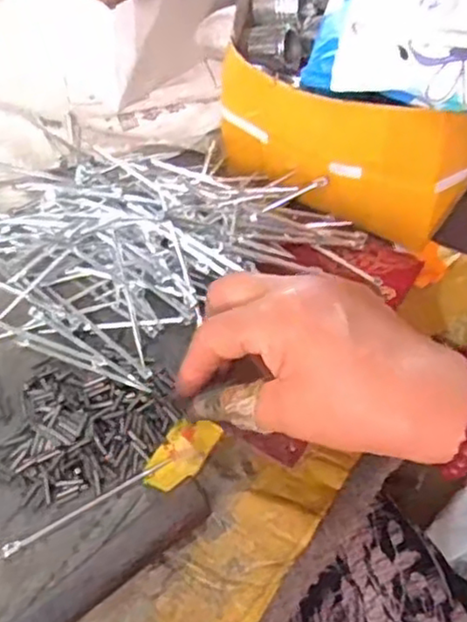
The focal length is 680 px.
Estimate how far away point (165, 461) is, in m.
0.34
